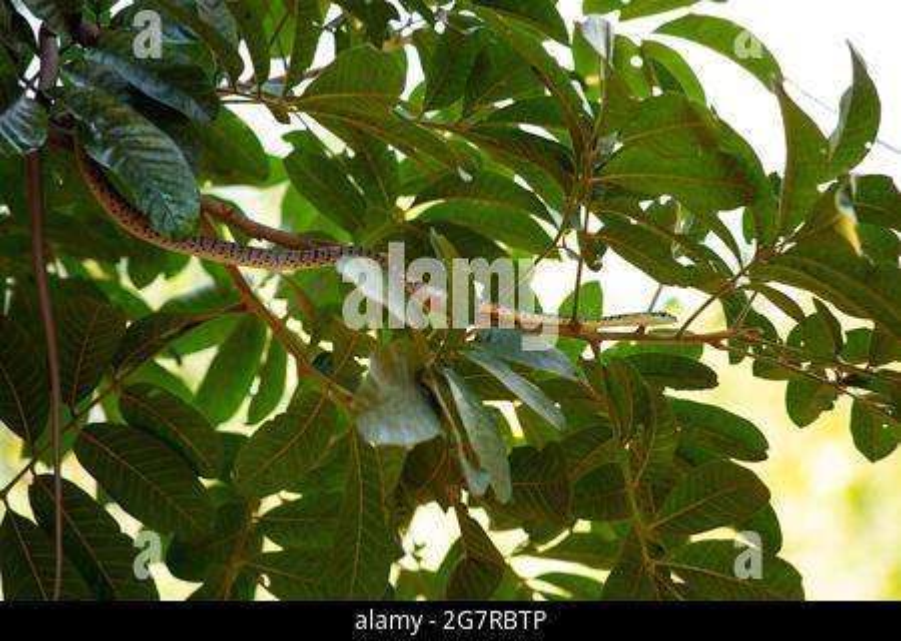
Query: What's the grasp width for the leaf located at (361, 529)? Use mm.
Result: Approx. 46 millimeters.
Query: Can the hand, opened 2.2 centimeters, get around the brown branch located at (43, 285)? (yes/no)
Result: Yes.
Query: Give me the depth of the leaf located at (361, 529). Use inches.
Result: Approx. 70.7 inches.
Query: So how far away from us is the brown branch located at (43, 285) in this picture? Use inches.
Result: Approx. 67.9 inches.
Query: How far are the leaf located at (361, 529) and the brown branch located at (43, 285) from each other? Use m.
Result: Approx. 0.337 meters.
